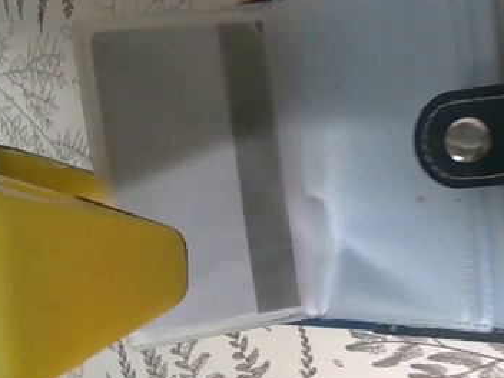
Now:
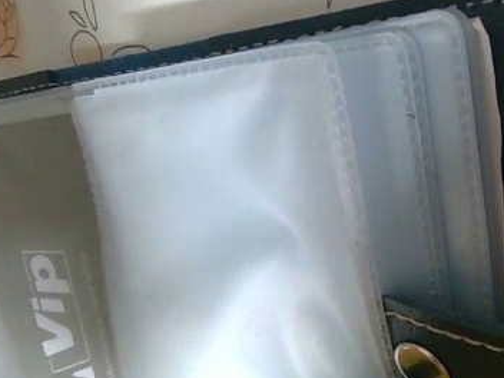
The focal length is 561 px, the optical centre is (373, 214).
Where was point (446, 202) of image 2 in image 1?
[470, 19]
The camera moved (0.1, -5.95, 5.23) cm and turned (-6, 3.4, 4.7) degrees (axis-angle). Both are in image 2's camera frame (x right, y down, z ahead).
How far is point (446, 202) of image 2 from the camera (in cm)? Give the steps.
Same point in image 1: (470, 19)
Lens distortion: small
Corrected for the turn = (470, 19) rotated by (6, -3.4, -4.7) degrees = (420, -54)
Disparity in y = -54 - 202 = -256 px
Pixels from centre = -54 - 214 = -268 px
Depth = (focal length · move down - pixels from centre · move ahead) / disparity = (561 · (-5.95) - (-268) · 5.23) / (-256) = (-3337.95 - (-1401.64)) / (-256) = -1936.31 / (-256) = 7.6 cm
